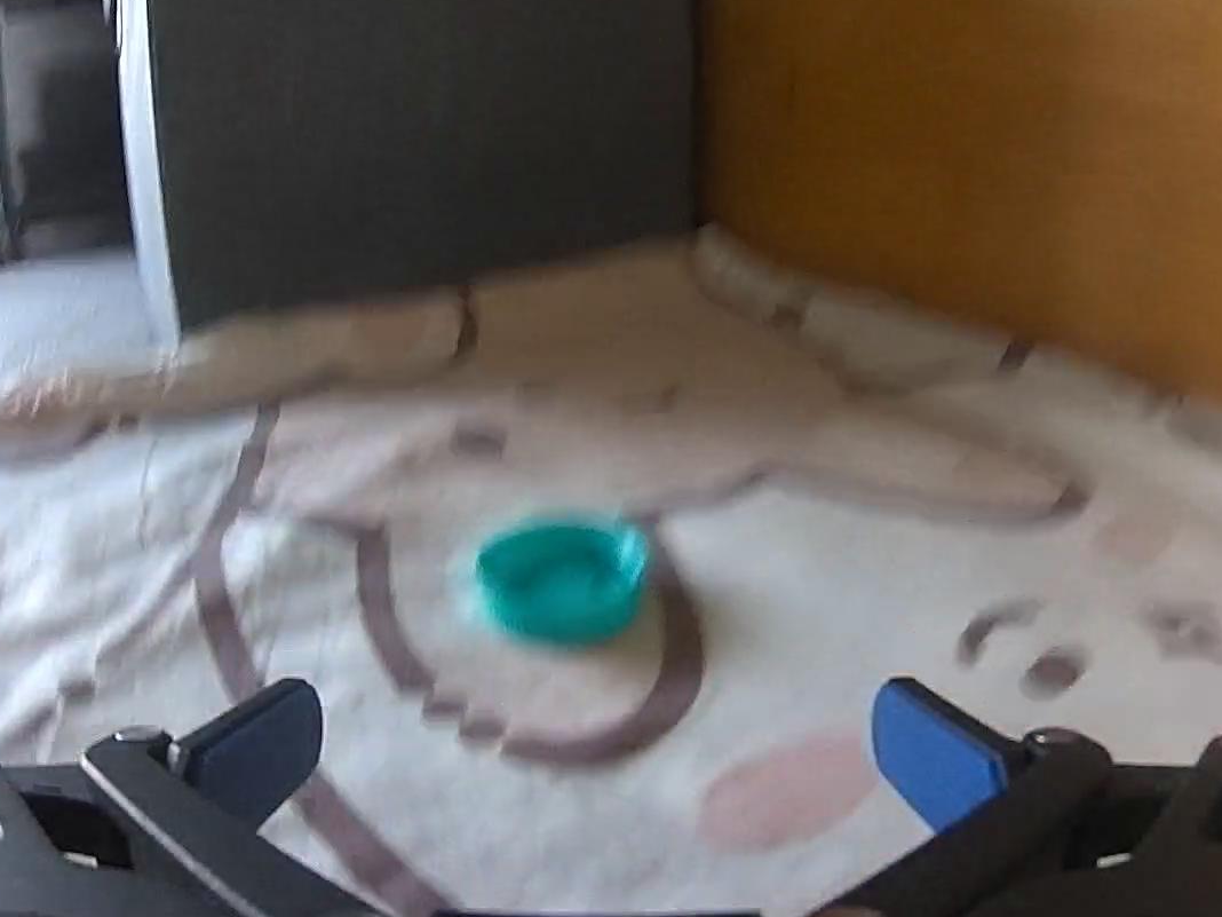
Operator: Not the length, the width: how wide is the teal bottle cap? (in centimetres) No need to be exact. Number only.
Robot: 5
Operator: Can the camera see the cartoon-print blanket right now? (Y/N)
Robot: Y
